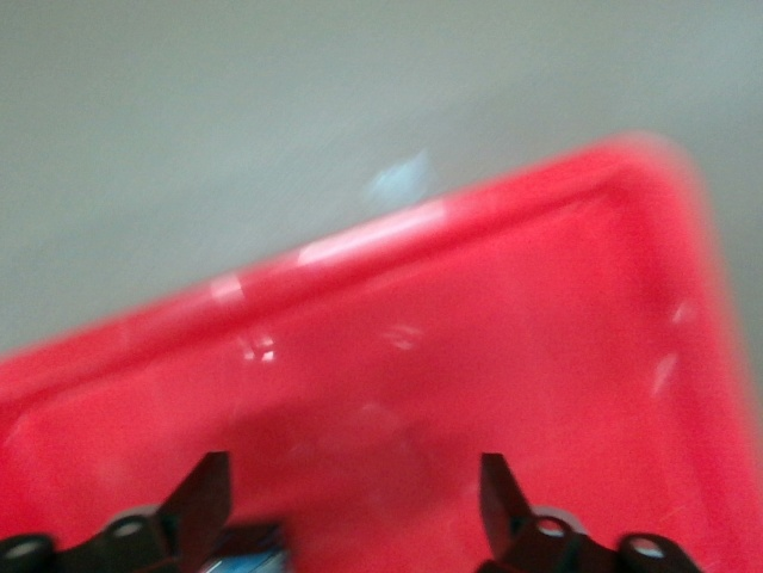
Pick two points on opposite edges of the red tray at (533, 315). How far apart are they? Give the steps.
True span ≈ 32.3 cm
Edge pixels: (22, 354), (738, 354)
Span in the image = 738 - 22 = 716 px
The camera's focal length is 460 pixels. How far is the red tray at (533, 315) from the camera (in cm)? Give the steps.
Distance from the camera = focal length · true span / span in the image = 460 · 32.3 / 716 = 20.8 cm
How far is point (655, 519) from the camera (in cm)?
24.0
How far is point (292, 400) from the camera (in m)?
0.207
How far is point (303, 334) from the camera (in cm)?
20.5
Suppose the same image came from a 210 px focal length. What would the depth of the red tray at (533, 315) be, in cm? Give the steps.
Distance from the camera = focal length · true span / span in the image = 210 · 32.3 / 716 = 9.5 cm
